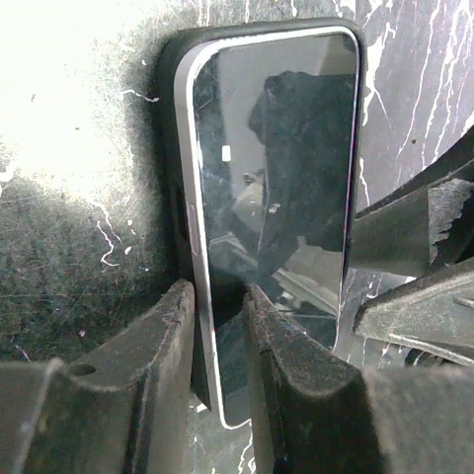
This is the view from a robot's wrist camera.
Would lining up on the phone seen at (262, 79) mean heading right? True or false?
True
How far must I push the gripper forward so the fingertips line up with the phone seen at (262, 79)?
1.3 in
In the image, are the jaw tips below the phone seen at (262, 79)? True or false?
True
